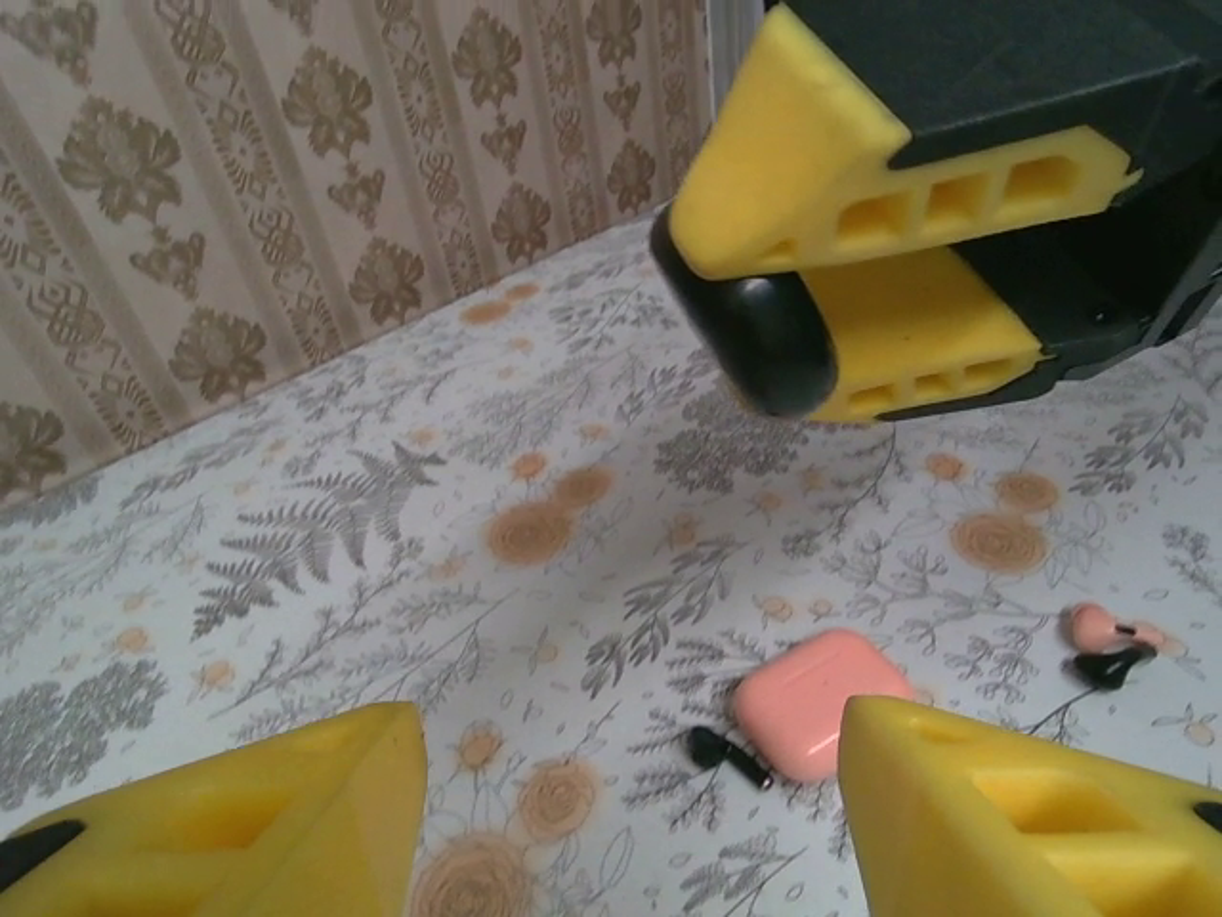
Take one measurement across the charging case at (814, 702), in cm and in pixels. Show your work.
Actual size ≈ 5.8 cm
Edges: (759, 751), (877, 648)
Apparent size = √((877 − 759)² + (751 − 648)²) = 157 px
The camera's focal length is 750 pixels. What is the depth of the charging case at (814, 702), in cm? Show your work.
Depth = focal length × actual size ÷ apparent size = 750 × 5.8 ÷ 157 = 27.7 cm
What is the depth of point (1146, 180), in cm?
10.9
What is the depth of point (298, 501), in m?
0.42
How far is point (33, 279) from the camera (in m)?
0.45
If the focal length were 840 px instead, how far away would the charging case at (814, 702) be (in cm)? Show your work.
Depth = focal length × actual size ÷ apparent size = 840 × 5.8 ÷ 157 = 31.0 cm
